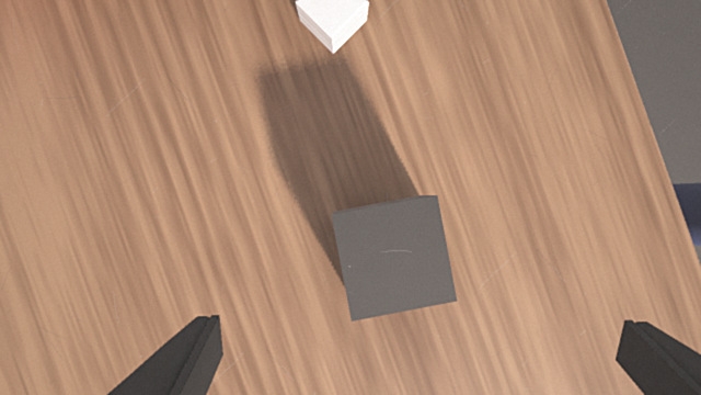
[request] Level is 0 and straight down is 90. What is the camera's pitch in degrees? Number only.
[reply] 89
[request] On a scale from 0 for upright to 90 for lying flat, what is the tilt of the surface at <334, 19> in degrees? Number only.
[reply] 90
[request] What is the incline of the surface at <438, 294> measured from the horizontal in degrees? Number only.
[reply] 0
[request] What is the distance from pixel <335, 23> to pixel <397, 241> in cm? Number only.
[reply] 11.0
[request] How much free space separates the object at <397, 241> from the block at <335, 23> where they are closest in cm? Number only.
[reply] 8.4
